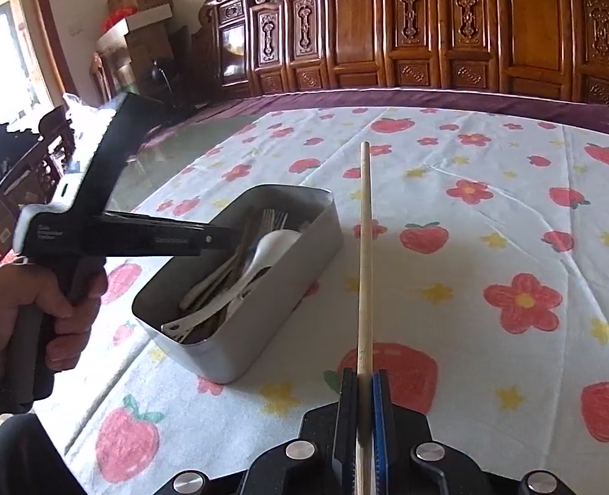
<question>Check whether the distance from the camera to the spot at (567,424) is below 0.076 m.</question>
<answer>No</answer>
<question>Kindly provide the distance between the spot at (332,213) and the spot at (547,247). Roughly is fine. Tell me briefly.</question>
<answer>They're about 0.22 m apart.</answer>
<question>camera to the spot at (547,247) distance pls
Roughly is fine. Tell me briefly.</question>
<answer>Maybe 0.29 m.</answer>
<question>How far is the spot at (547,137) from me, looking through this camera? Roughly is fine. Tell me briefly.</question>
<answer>It's about 0.48 m away.</answer>
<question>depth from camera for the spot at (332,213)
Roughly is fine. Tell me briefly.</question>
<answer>That's 0.35 m.</answer>
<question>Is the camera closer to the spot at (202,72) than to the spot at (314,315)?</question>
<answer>No</answer>
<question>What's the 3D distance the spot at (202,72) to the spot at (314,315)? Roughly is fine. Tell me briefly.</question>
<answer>It's about 2.01 m.</answer>
